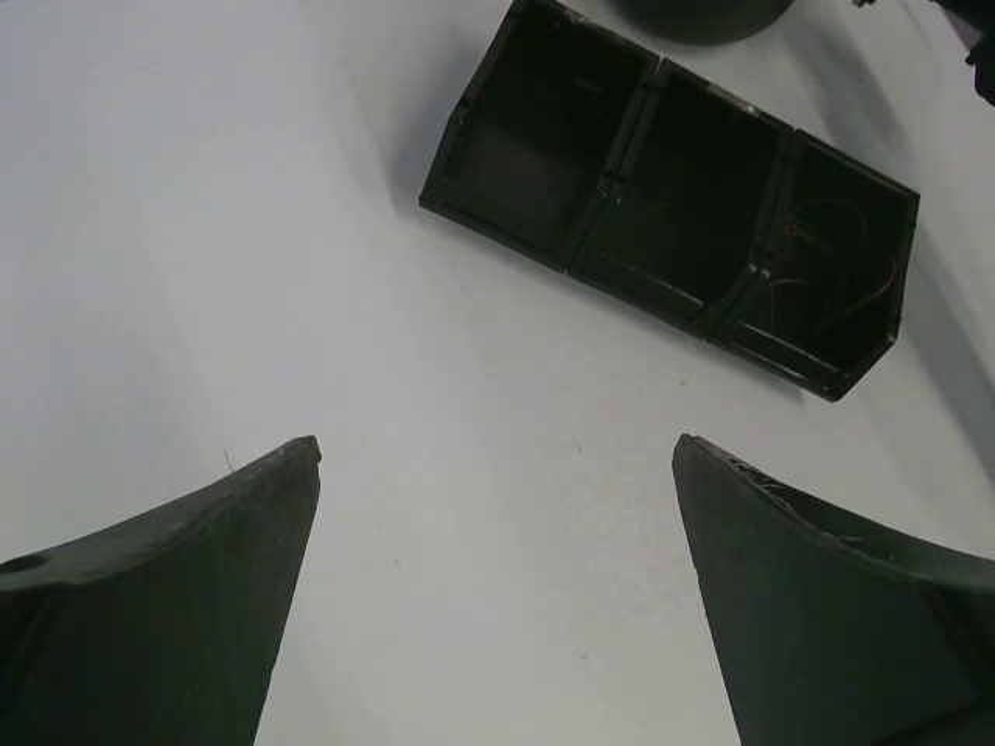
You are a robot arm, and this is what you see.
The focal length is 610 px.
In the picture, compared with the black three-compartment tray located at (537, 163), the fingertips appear lower.
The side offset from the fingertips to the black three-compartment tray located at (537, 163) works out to 32 mm to the right.
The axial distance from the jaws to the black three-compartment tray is 378 mm.
